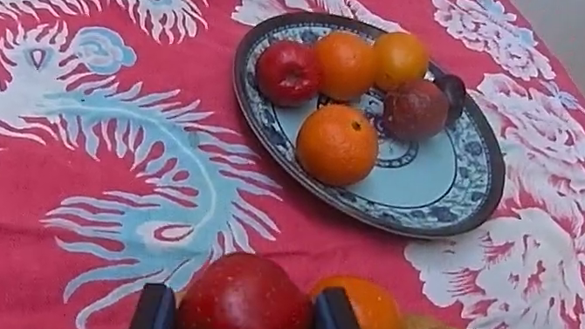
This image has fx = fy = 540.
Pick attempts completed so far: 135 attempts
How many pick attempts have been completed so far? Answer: 135 attempts
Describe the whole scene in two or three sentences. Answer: A dark-rimmed plate with a blue pattern holds several pieces of red, orange and dark fruit. It sits on a pinkish-red cloth printed with white and light blue designs. At the bottom edge, a round red fruit is between two dark gripper fingers, with an orange fruit beside it.
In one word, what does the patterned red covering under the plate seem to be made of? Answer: Fabric
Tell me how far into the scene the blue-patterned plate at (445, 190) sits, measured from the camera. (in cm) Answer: 25 cm
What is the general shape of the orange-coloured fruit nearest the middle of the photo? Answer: Round, like a ball
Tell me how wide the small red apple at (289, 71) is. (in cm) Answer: 3 cm
